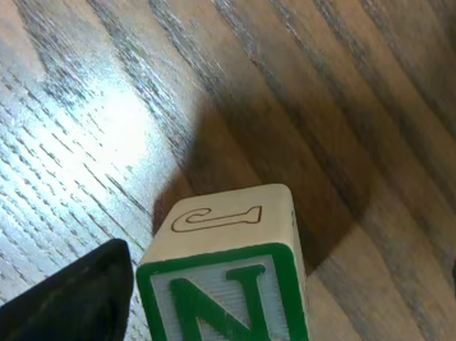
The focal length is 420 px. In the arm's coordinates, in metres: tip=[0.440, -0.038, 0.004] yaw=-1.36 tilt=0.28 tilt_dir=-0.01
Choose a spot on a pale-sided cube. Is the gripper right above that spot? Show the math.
Pale-sided cube: at (220, 271)
Spot straight below the gripper: (286, 264)
Gap right in the image ≈ -0.013 m
Gap up in the image ≈ 0.010 m
Image right, in the arm's axes = (cos(yaw), sin(yaw)) = (cos(-1.36), sin(-1.36)) = (0.209, -0.978)
Image up, in the arm's axes = (-sin(yaw), cos(yaw)) = (0.978, 0.209)
Move = gap right * image right + gap up * image up = -0.013 * (0.209, -0.978) + 0.010 * (0.978, 0.209) = (0.007, 0.015) m
Goal = tip + move = (0.440, -0.038) + (0.007, 0.015) = (0.447, -0.023) m
Length of the move = sqrt(0.007^2 + 0.015^2) = 0.017 m
Lined up (within 0.02 m)? 0.017 < 0.02, so yes
